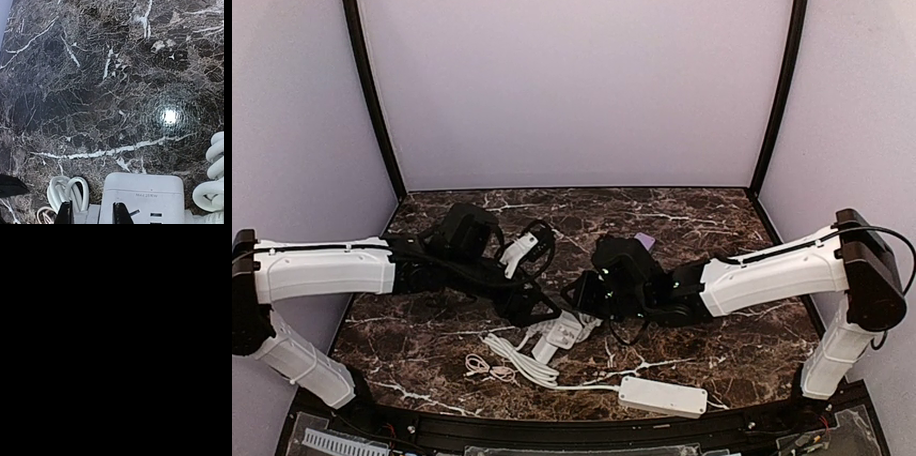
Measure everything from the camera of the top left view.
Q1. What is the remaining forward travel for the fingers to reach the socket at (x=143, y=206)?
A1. 2.4 centimetres.

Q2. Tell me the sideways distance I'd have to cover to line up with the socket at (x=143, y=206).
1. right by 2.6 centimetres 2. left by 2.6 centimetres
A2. 1.

